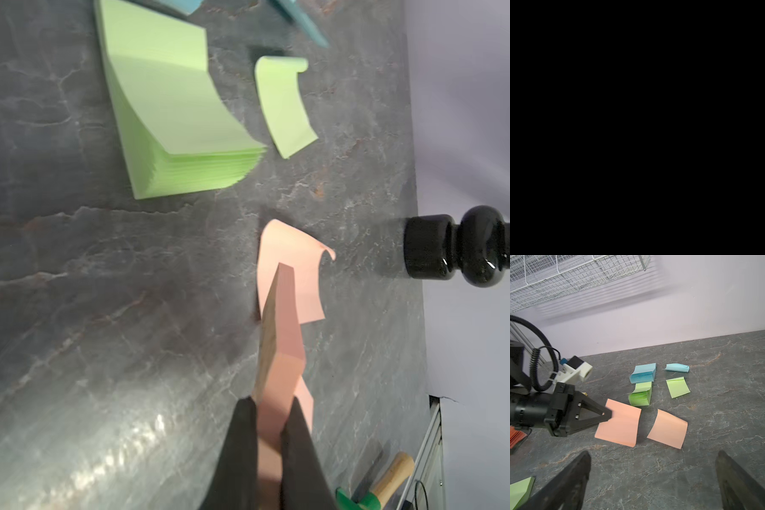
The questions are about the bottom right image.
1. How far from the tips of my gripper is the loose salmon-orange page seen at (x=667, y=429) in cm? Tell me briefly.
That's about 23.2 cm.
